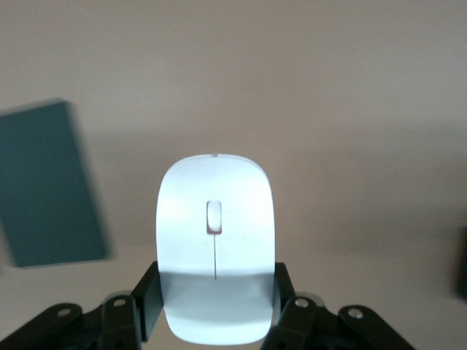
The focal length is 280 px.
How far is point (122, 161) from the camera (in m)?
0.333
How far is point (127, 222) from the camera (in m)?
0.349
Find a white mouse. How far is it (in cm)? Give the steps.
Location: (216, 259)
Edge pixels: (157, 249), (274, 249)
Apparent size = 274 − 157 = 117 px
Physical size ≈ 6.0 cm
Distance from the camera = focal length × physical size ÷ apparent size = 280 × 6.0 ÷ 117 = 14.4 cm
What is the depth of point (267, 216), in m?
0.142
